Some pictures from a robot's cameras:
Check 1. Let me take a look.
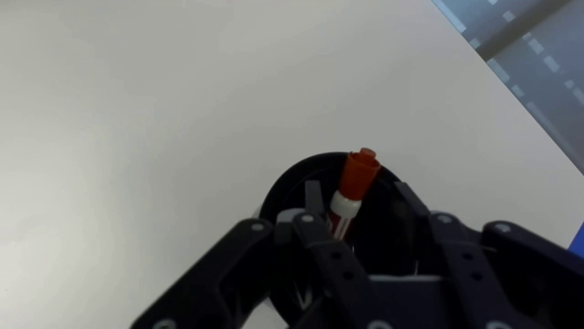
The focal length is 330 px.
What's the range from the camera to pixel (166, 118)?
265 millimeters.
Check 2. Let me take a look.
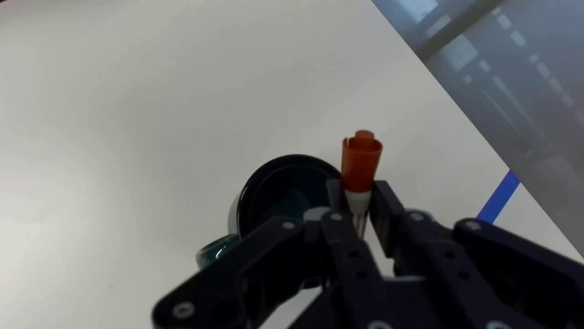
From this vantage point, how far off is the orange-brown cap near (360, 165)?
155 millimeters.
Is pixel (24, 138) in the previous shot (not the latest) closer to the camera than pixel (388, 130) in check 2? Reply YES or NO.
YES.
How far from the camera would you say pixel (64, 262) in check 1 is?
220 millimeters.
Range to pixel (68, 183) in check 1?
233 millimeters.
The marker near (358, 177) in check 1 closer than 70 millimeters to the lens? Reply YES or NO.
NO.
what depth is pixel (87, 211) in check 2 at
295 millimeters.
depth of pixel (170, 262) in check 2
308 millimeters.
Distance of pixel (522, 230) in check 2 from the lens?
447 millimeters.
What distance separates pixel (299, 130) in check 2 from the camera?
375 millimeters.
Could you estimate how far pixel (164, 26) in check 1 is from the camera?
286 millimeters.
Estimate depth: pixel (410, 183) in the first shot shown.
312 millimeters.
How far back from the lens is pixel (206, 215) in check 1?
253 millimeters.
